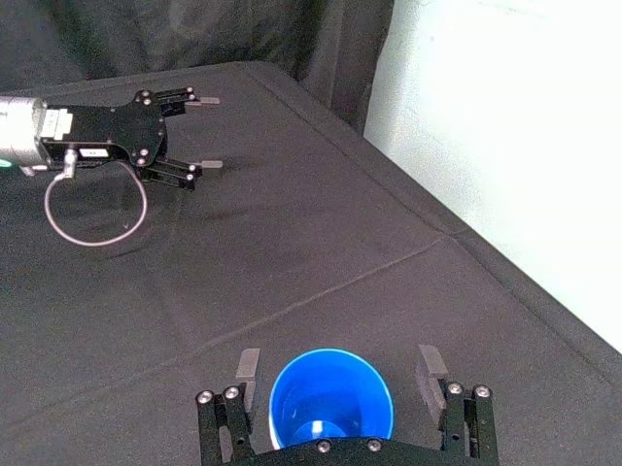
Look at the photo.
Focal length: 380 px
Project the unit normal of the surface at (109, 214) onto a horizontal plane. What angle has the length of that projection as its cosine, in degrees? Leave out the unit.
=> 90
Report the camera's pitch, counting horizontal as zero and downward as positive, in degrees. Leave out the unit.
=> 44
